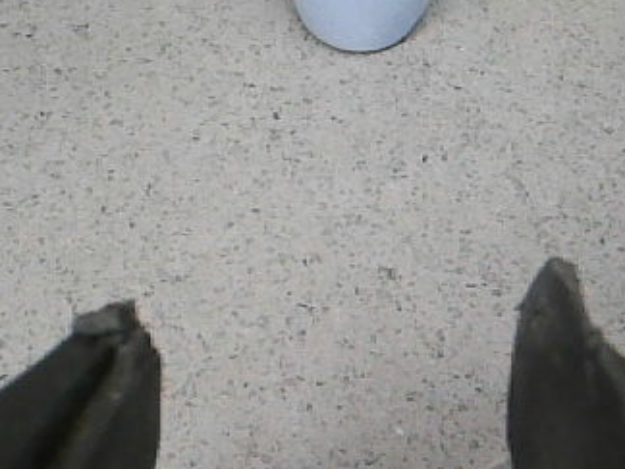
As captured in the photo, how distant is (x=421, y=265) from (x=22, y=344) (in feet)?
0.46

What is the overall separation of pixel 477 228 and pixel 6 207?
175mm

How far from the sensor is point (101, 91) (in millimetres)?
381

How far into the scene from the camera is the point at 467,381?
1.073ft

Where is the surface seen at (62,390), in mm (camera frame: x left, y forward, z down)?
(24, 93, 15)

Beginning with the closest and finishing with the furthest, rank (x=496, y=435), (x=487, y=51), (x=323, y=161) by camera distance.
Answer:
(x=496, y=435)
(x=323, y=161)
(x=487, y=51)

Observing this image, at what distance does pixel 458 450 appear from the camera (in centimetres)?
31.6

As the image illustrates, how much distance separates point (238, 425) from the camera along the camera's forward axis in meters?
0.32

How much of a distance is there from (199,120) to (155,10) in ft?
0.20

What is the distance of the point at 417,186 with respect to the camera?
0.36 meters

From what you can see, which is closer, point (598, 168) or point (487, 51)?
point (598, 168)

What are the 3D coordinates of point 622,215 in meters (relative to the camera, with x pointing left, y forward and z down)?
(-0.119, 0.361, -0.007)

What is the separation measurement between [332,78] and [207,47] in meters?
0.05

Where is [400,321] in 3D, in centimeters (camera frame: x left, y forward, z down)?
(-3.1, 33.7, 3.1)

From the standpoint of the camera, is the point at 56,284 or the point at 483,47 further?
the point at 483,47

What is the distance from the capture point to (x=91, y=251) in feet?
1.14

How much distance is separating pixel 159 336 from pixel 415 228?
0.332ft

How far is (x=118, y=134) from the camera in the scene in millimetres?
371

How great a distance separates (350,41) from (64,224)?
0.437 ft

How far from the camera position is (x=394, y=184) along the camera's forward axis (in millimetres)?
364

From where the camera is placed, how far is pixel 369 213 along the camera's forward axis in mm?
358

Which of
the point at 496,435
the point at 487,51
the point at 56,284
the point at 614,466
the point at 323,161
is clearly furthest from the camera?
the point at 487,51

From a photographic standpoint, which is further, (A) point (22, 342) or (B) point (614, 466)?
(A) point (22, 342)
